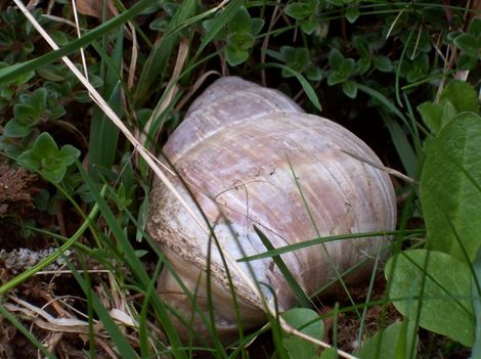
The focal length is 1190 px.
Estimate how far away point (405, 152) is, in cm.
21.2
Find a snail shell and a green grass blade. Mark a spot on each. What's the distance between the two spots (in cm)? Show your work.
Snail shell: pixel (264, 193), depth ≈ 18.2 cm
Green grass blade: pixel (325, 239), depth ≈ 17.2 cm
Gap across the image ≈ 1.1 cm
Depth gap = 18.2 − 17.2 = 1.0 cm
Total distance = √(gap across the image² + depth gap²) = √(1.1² + 1.0²) = 1.5 cm
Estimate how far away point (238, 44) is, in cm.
20.6
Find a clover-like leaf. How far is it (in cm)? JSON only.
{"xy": [49, 158], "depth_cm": 19.2}
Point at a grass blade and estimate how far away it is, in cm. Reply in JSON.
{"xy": [286, 272], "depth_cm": 17.1}
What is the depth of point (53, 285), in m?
0.190
